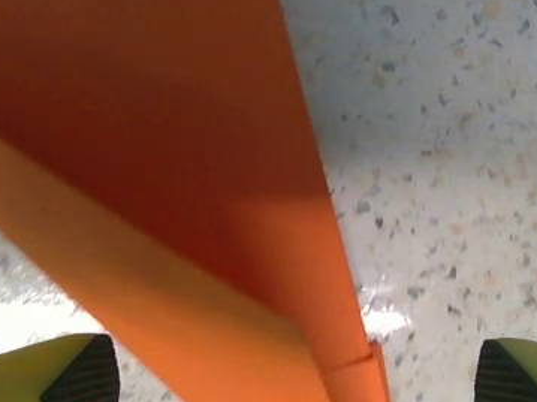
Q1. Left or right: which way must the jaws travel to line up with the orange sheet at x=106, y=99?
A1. Left.

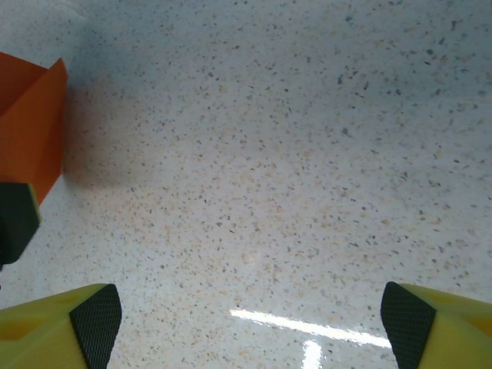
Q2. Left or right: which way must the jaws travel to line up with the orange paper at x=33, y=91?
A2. Left.

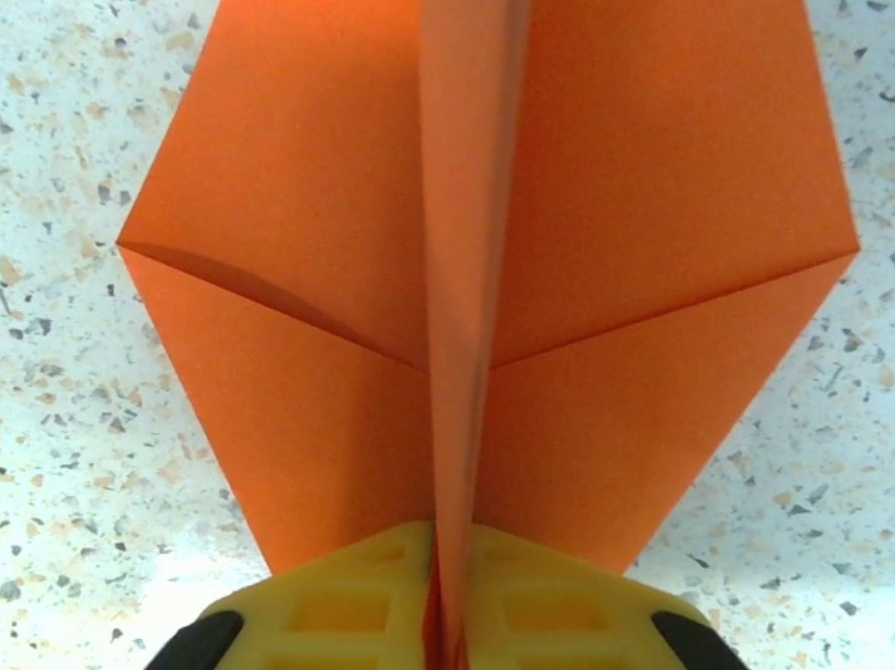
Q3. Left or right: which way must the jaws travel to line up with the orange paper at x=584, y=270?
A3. Right.

